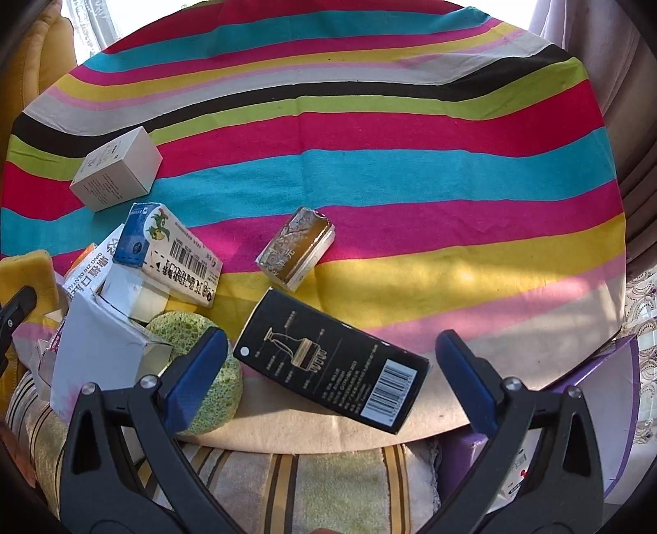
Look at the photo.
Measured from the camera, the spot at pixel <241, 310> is 15 centimeters away.
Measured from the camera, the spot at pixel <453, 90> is 27 centimeters away.
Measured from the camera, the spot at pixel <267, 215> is 18 centimeters away.
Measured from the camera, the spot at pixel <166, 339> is 12 centimeters away.
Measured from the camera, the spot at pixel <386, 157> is 21 centimeters away.
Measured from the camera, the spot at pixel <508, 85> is 22 centimeters away.
